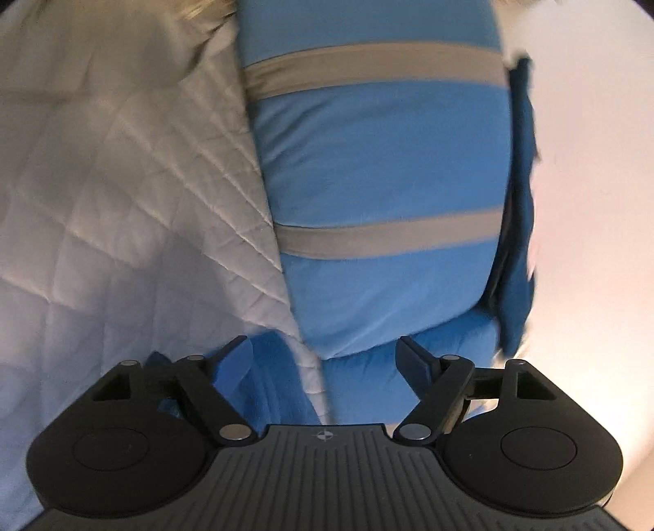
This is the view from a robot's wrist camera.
The dark blue cloth at 519,204 is more remote from the camera than the surface at 388,164 by 6 cm.
Of the white quilted bed cover at 123,213 and the surface at 419,81, the one sitting further away is the surface at 419,81.
The estimated depth of the surface at 99,145 from the camera is 13 cm.
The surface at 458,46 lies at roughly 23 cm from the camera.
The camera's distance to the surface at 449,335 comes out to 46 cm.
The surface at 451,41 sits 23 cm from the camera.
